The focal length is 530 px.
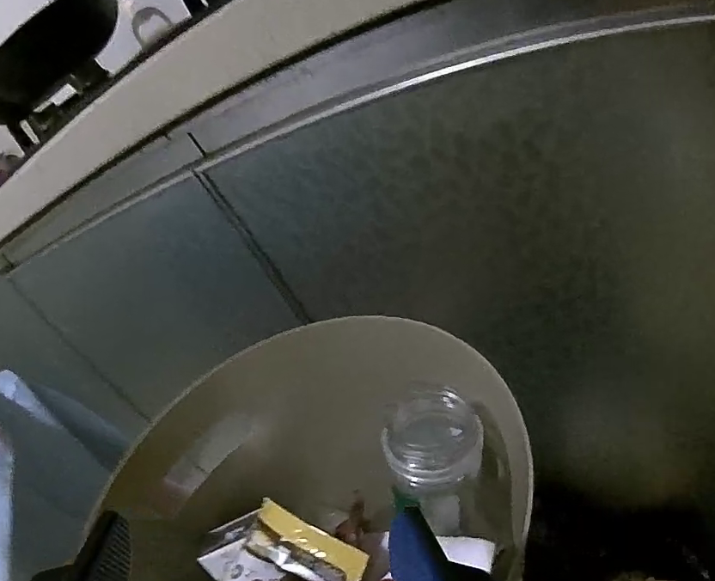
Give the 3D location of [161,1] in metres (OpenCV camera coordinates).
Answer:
(-0.305, -0.523, 0.784)

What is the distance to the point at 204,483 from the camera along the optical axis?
0.901 feet

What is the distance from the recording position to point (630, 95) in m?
0.222

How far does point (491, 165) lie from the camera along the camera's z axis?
279 millimetres

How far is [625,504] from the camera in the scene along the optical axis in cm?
44.5

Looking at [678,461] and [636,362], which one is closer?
[636,362]

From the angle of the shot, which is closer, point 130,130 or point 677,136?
point 677,136

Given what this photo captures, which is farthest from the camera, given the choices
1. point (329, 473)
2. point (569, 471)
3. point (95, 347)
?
point (95, 347)

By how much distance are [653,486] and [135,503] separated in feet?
1.420

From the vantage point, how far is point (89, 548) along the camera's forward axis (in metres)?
0.082

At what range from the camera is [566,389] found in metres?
0.371

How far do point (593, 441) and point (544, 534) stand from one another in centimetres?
14.8

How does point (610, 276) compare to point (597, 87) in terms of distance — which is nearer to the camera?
point (597, 87)

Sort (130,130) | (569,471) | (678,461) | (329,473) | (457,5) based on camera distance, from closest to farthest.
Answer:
(457,5), (329,473), (130,130), (678,461), (569,471)

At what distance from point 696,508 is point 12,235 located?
74.1 cm

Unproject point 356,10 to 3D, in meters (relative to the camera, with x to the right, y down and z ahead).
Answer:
(0.005, -0.134, 0.229)

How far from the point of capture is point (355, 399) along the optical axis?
0.262m

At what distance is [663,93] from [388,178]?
0.165 m

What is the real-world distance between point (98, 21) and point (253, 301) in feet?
1.666

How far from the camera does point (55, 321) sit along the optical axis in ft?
1.885

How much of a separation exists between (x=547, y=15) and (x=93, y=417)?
0.522 meters

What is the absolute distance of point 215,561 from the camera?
0.757 feet

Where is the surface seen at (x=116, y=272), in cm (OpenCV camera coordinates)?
(-22.3, -2.3, 46.1)
